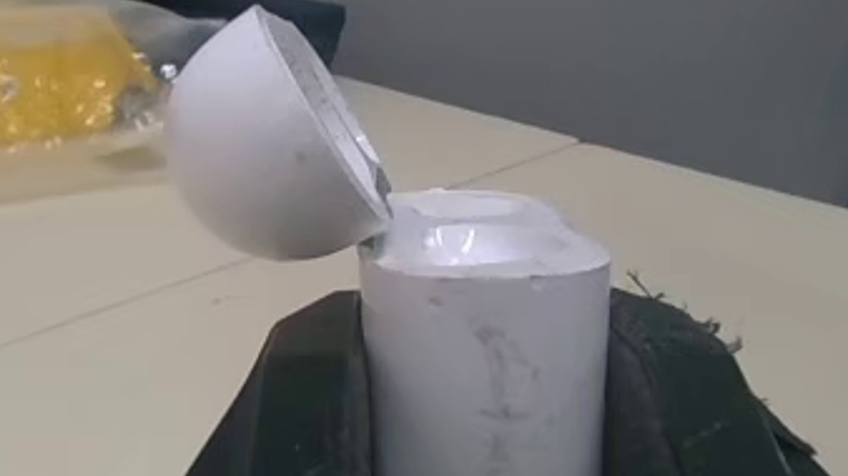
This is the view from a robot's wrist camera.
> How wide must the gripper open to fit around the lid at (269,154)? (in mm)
I'd say 16 mm.
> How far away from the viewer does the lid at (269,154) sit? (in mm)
79 mm or so.
